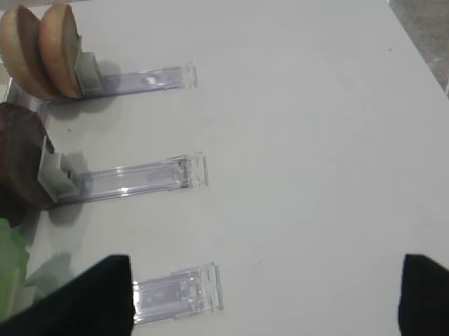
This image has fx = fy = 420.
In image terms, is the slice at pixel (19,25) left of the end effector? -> yes
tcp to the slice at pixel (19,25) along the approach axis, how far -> 29 centimeters
